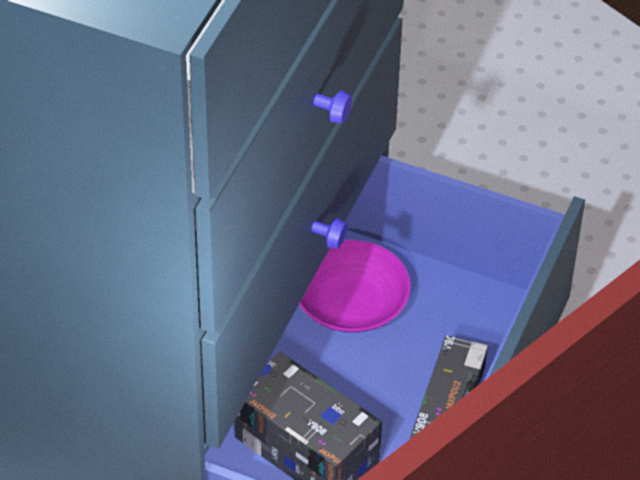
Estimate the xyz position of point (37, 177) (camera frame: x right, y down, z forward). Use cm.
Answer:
(-22.0, -4.9, 171.7)

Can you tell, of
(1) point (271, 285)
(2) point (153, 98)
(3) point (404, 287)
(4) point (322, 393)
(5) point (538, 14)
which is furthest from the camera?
(5) point (538, 14)

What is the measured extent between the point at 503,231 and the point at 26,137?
2.186 ft

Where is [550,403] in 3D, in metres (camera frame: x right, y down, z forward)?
(0.165, 0.117, 1.582)

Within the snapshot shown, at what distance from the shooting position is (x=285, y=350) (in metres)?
2.204

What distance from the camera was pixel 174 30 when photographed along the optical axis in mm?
1558

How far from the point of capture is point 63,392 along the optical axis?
6.346 feet

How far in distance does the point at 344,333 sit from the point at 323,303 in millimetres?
41

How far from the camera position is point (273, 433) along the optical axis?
2.073 m

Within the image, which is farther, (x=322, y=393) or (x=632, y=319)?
(x=322, y=393)

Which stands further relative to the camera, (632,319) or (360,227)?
(360,227)

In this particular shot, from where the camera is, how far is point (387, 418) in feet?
7.060

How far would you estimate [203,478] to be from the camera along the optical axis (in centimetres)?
195.4

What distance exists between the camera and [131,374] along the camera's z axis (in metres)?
1.868

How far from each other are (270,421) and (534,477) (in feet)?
1.519

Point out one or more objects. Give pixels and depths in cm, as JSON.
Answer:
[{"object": "box", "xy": [307, 425], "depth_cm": 205.7}]

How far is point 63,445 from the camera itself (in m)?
2.001

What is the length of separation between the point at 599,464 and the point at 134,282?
39.7 centimetres
